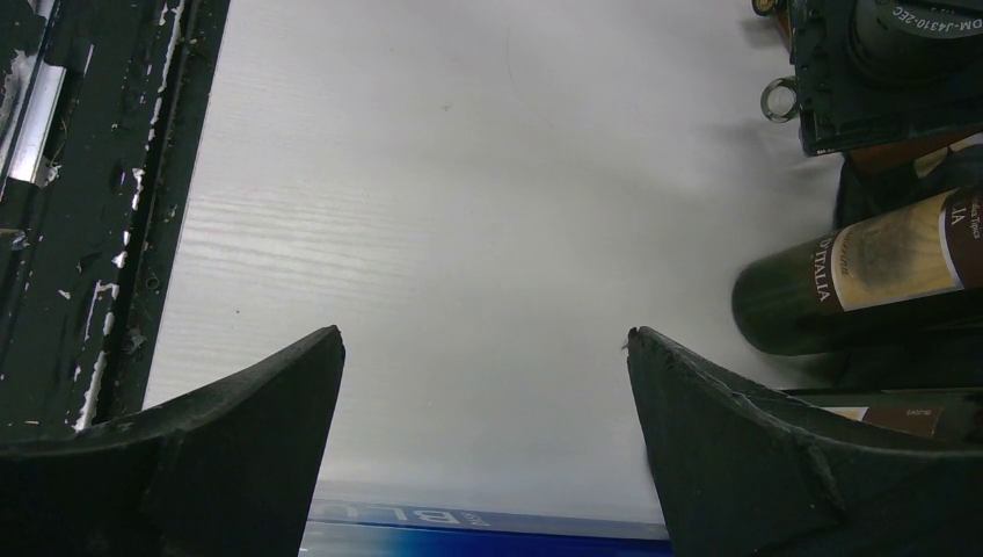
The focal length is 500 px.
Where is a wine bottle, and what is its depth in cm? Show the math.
Pixel: (875, 284)
Edge pixels: (854, 224), (870, 344)
Size in the image = sqrt((870 - 854)**2 + (344 - 224)**2) = 121 px
Actual size ~ 7.0 cm
Depth = focal length * actual size / size in the image = 500 * 7.0 / 121 = 28.9 cm
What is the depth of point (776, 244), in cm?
39.5
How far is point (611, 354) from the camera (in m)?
0.33
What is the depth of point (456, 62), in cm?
35.1
